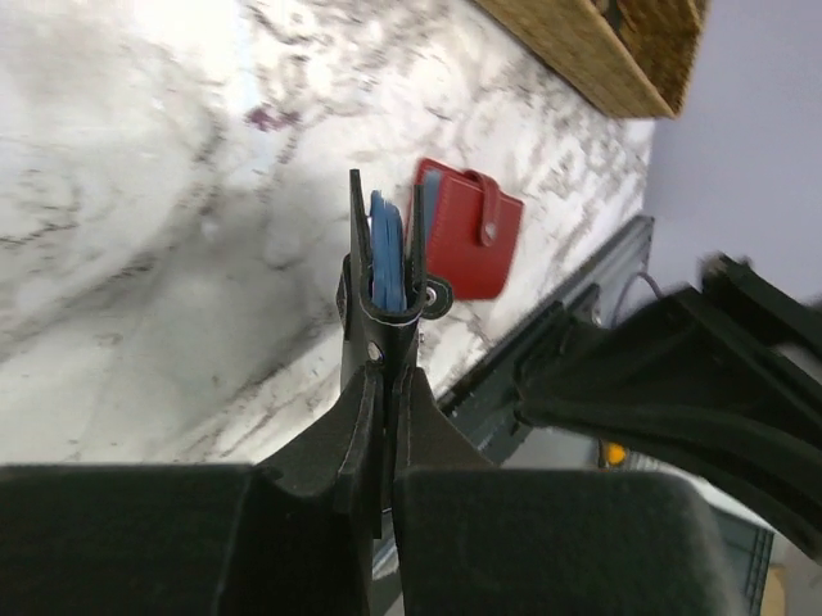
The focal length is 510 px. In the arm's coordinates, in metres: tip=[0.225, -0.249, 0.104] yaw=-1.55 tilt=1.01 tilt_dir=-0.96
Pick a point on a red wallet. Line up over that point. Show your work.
Red wallet: pixel (475, 225)
Spot straight below the gripper: (214, 310)
Error right in the image ≈ 0.161 m
Error up in the image ≈ 0.010 m
Image right, in the arm's axes = (cos(yaw), sin(yaw)) = (cos(-1.55), sin(-1.55)) = (0.021, -1.000)
Image up, in the arm's axes = (-sin(yaw), cos(yaw)) = (1.000, 0.021)
Move = error right * image right + error up * image up = 0.161 * (0.021, -1.000) + 0.010 * (1.000, 0.021) = (0.013, -0.161) m
Goal = tip + move = (0.225, -0.249) + (0.013, -0.161) = (0.238, -0.410) m
Distance to move = sqrt(0.013^2 + (-0.161)^2) = 0.162 m
Lined up before moving (within 0.02 m)? 0.162 >= 0.02, so no
